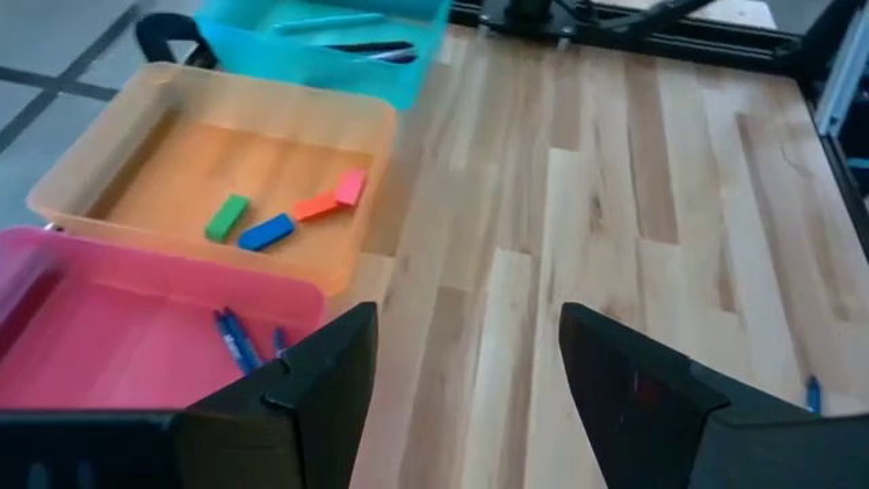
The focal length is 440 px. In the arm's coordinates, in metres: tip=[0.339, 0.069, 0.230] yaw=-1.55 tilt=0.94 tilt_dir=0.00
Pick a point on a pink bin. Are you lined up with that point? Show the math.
Pink bin: at (113, 345)
Going straight down, the gripper lands at: (440, 466)
Error right in the image ≈ -0.258 m
Error up in the image ≈ 0.081 m
Image right, in the arm's axes = (cos(yaw), sin(yaw)) = (cos(-1.55), sin(-1.55)) = (0.021, -1.000)
Image up, in the arm's axes = (-sin(yaw), cos(yaw)) = (1.000, 0.021)
Move = error right × image right + error up × image up = -0.258 × (0.021, -1.000) + 0.081 × (1.000, 0.021) = (0.076, 0.260) m
New position = tip + move = (0.339, 0.069) + (0.076, 0.260) = (0.415, 0.329) m
Distance to move = √(0.076² + 0.260²) = 0.271 m
Lined up (within 0.02 m)? 0.271 ≥ 0.02, so no
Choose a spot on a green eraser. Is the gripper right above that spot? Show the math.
Green eraser: at (224, 219)
Going straight down, the gripper lands at: (440, 466)
Error right in the image ≈ -0.198 m
Error up in the image ≈ 0.199 m
Image right, in the arm's axes = (cos(yaw), sin(yaw)) = (cos(-1.55), sin(-1.55)) = (0.021, -1.000)
Image up, in the arm's axes = (-sin(yaw), cos(yaw)) = (1.000, 0.021)
Move = error right × image right + error up × image up = -0.198 × (0.021, -1.000) + 0.199 × (1.000, 0.021) = (0.195, 0.202) m
New position = tip + move = (0.339, 0.069) + (0.195, 0.202) = (0.534, 0.271) m
Distance to move = √(0.195² + 0.202²) = 0.281 m
Lined up (within 0.02 m)? 0.281 ≥ 0.02, so no
